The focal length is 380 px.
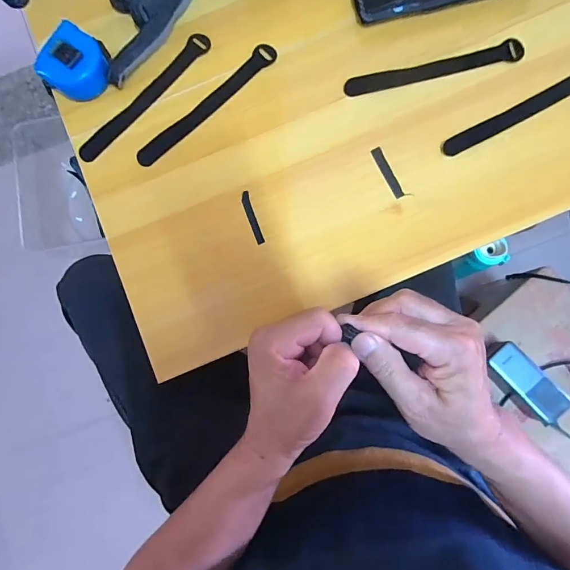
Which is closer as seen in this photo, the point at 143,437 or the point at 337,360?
the point at 337,360

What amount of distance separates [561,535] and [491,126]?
38.1cm

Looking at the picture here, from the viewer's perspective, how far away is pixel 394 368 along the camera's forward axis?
10.08 inches

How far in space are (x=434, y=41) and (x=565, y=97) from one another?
0.505ft

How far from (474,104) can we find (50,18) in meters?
0.496

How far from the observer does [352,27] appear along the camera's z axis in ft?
1.457

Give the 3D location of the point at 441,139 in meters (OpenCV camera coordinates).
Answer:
(0.169, -0.157, 0.414)

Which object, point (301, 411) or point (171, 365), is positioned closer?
point (301, 411)

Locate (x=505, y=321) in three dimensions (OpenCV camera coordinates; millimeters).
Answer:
(374, 63, 642)

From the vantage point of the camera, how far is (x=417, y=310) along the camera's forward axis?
0.879 ft

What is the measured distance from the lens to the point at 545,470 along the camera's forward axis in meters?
0.271

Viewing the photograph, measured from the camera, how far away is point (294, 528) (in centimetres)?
29.8

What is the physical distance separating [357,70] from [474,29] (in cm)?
14.4

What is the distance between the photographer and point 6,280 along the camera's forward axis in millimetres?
1108

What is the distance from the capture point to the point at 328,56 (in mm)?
435

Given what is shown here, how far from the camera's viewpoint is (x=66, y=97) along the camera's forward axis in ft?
1.434

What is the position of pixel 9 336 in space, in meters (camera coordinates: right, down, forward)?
(-0.856, 0.162, 1.156)

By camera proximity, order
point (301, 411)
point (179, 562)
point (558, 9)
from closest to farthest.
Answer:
point (301, 411), point (179, 562), point (558, 9)

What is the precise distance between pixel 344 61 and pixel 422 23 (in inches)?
4.03

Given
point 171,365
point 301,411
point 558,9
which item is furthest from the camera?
point 558,9

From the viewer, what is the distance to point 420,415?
0.825ft

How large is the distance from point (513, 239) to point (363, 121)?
2.164 ft

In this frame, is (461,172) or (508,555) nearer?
(508,555)
